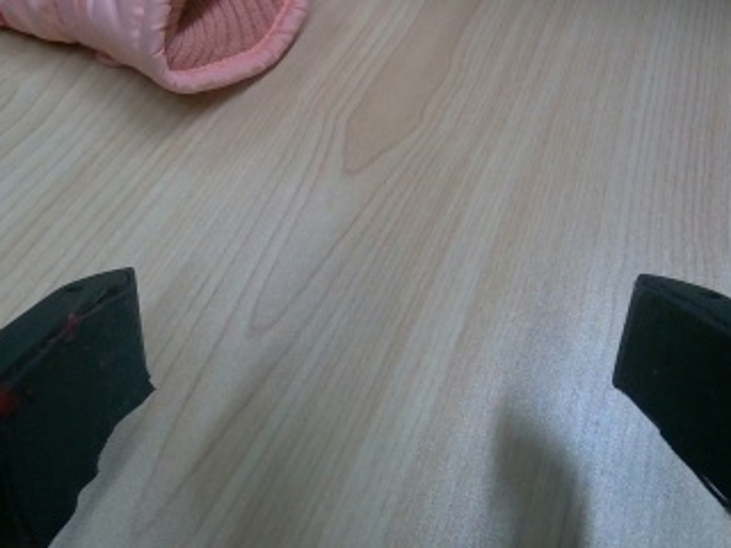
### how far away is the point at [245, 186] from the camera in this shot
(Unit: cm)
14.8 centimetres

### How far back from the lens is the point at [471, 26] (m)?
0.195 metres

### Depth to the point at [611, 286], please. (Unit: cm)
13.2 centimetres

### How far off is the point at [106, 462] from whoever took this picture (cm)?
10.3 centimetres

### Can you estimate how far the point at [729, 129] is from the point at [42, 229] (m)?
0.215 metres

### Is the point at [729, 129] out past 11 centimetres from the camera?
yes

